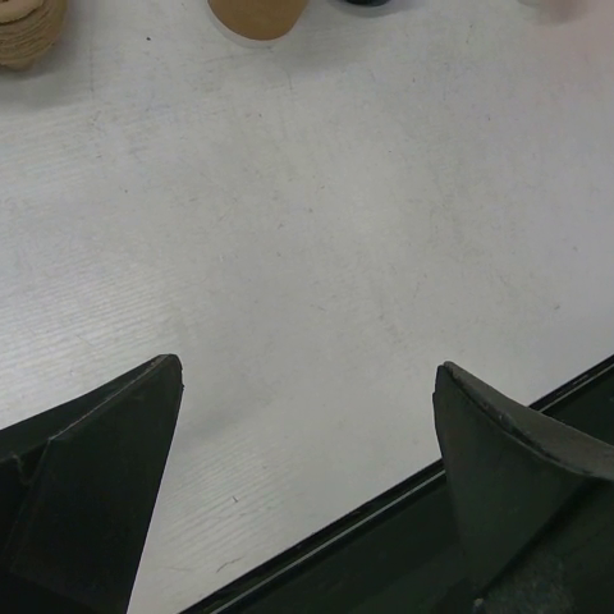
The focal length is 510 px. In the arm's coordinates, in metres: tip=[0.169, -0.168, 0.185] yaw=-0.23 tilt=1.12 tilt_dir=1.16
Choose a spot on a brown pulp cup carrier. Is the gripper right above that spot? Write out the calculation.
Brown pulp cup carrier: at (8, 32)
Where the gripper would land: (222, 392)
Offset right in the picture ≈ -0.121 m
Offset up in the picture ≈ 0.167 m
Picture right, in the arm's axes = (cos(yaw), sin(yaw)) = (cos(-0.23), sin(-0.23)) = (0.974, -0.228)
Picture up, in the arm's axes = (-sin(yaw), cos(yaw)) = (0.228, 0.974)
Move = offset right × picture right + offset up × picture up = -0.121 × (0.974, -0.228) + 0.167 × (0.228, 0.974) = (-0.080, 0.190) m
Goal = tip + move = (0.169, -0.168) + (-0.080, 0.190) = (0.089, 0.022) m
Length of the move = √((-0.080)² + 0.190²) = 0.206 m
Lined up (within 0.02 m)? 0.206 ≥ 0.02, so no
